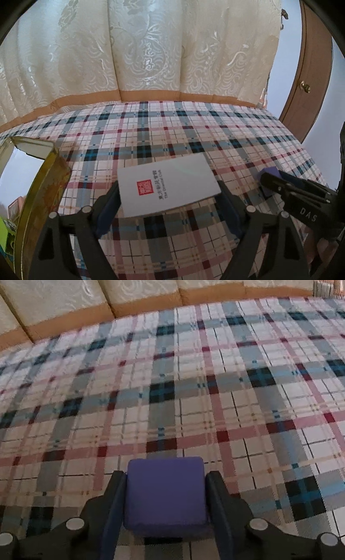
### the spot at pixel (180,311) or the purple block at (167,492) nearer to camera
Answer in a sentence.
In this photo, of the spot at pixel (180,311) and the purple block at (167,492), the one closer to the camera is the purple block at (167,492).

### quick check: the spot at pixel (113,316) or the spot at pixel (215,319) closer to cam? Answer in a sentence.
The nearer to the camera, of the spot at pixel (113,316) and the spot at pixel (215,319), is the spot at pixel (215,319).

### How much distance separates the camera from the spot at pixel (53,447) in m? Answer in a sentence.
By my estimate, the spot at pixel (53,447) is 0.179 m from the camera.

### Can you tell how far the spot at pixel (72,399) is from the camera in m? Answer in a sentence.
The spot at pixel (72,399) is at a depth of 0.216 m.

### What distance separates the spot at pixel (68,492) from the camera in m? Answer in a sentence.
From the lens, the spot at pixel (68,492) is about 0.149 m away.

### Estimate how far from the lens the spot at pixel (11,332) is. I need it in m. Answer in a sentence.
From where the picture was taken, the spot at pixel (11,332) is about 0.313 m away.

